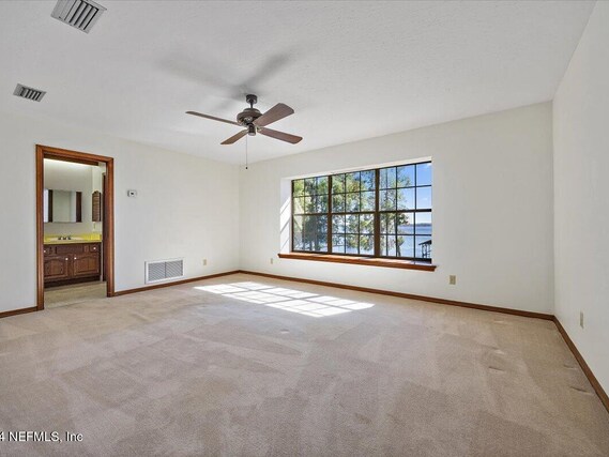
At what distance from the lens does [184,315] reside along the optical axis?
3541 millimetres

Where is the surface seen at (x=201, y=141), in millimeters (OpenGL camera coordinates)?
(-1706, 1444, -4739)

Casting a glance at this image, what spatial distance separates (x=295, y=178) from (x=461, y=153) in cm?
307

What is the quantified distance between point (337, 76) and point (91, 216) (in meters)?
6.38

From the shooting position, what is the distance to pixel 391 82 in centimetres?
280

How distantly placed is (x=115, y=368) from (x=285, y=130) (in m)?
3.40

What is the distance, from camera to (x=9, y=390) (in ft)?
6.32

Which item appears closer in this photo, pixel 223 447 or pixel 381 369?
pixel 223 447

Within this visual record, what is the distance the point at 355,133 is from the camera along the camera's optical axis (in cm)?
438

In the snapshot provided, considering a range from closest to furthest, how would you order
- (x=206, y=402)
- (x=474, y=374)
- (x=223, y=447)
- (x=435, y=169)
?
(x=223, y=447)
(x=206, y=402)
(x=474, y=374)
(x=435, y=169)

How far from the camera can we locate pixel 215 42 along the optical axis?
2.19 metres

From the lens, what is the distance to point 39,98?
3160mm

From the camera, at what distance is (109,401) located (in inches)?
70.3

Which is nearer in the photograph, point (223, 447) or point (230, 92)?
point (223, 447)

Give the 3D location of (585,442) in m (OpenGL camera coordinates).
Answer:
(1.43, -1.09, -1.43)

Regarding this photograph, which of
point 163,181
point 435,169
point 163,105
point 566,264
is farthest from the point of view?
point 163,181

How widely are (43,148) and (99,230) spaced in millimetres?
2993

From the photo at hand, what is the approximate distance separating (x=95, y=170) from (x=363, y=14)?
21.7 feet

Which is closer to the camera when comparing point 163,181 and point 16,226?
point 16,226

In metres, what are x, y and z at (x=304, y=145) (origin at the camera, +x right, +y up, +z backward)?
(0.00, 1.48, -5.03)

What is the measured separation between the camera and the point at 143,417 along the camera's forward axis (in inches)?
64.3

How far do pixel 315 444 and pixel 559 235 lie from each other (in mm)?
3227

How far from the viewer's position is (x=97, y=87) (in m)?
2.88
